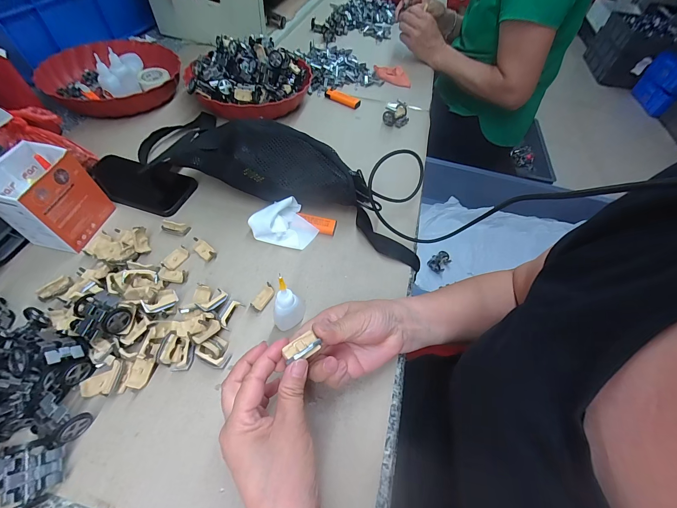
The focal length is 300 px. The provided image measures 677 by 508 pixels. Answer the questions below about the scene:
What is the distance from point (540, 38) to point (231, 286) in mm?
760

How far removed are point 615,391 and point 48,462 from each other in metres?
0.42

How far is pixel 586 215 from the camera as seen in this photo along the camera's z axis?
2.479 ft

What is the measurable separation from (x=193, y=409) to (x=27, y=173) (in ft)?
1.18

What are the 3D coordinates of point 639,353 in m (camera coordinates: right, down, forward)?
(0.157, 0.052, 0.155)

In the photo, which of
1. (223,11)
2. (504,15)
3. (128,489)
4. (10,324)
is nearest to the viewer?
(128,489)

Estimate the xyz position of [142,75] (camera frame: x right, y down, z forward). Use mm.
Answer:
(-425, -387, 644)

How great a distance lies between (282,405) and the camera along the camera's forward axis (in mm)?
222

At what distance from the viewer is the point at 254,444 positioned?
200mm

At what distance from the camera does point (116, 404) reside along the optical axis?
291mm

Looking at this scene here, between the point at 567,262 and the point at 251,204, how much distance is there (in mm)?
386

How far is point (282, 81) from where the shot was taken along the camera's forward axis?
59.9 centimetres

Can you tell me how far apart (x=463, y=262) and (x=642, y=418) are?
2.035 ft

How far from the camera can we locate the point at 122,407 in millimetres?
290

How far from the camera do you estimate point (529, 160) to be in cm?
178.1

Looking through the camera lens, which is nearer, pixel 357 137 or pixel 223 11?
pixel 357 137

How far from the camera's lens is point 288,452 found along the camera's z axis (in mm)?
199

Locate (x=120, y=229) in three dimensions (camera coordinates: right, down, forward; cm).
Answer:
(-29.6, -3.4, 40.2)

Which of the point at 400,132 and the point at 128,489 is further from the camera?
the point at 400,132

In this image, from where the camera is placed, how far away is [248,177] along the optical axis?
41.2 centimetres

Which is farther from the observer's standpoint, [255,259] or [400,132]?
[400,132]

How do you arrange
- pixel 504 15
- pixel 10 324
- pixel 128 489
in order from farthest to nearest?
1. pixel 504 15
2. pixel 10 324
3. pixel 128 489

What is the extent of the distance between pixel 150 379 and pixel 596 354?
37.3 cm
